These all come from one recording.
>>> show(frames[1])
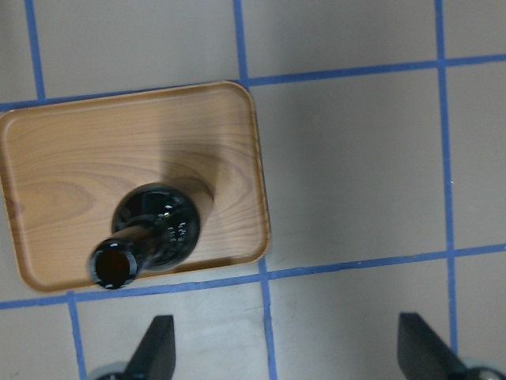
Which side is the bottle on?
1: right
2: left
2
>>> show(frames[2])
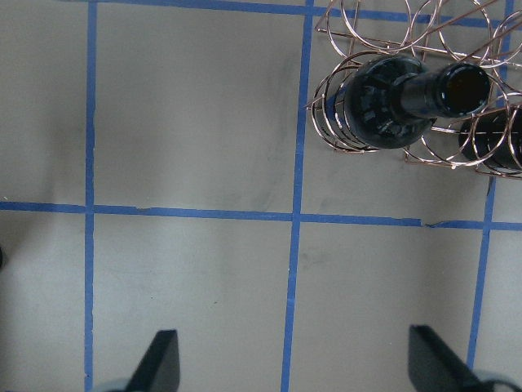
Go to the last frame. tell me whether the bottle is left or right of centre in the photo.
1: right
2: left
1
